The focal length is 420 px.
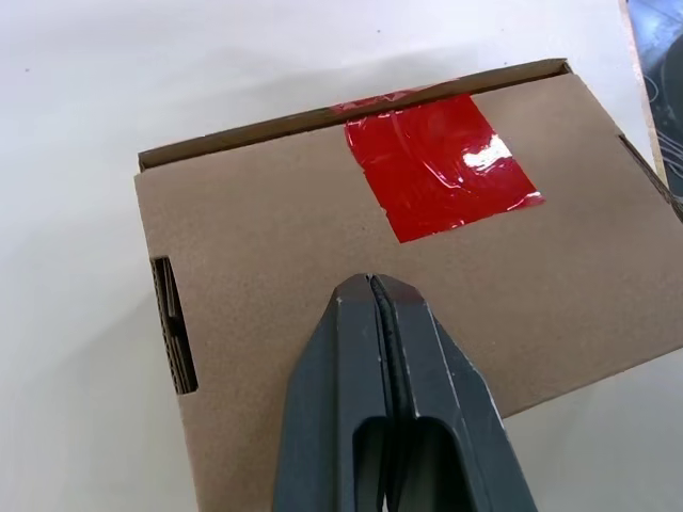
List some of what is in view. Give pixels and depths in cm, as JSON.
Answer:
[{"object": "red tape", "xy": [440, 162], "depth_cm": 12.0}]

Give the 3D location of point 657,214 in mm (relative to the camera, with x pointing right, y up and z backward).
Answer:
(88, 12, -114)

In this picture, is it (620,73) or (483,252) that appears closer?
(483,252)

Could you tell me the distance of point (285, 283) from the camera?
10.1 cm

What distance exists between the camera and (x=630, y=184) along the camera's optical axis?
0.389ft

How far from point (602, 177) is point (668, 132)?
0.12 m

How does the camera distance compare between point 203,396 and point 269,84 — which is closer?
point 203,396

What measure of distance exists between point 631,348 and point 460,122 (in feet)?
0.25

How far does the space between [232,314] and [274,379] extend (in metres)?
0.02

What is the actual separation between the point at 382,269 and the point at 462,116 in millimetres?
58

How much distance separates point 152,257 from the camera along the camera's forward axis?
0.336 ft

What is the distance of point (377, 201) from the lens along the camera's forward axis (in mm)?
113

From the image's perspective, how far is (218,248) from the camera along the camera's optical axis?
104 millimetres

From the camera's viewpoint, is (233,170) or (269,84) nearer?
(233,170)

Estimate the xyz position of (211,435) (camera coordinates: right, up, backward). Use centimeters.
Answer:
(-2.6, -3.6, -8.5)

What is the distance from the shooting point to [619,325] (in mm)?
101

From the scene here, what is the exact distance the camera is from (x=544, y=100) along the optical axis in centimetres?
13.1

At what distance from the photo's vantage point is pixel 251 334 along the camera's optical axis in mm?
95
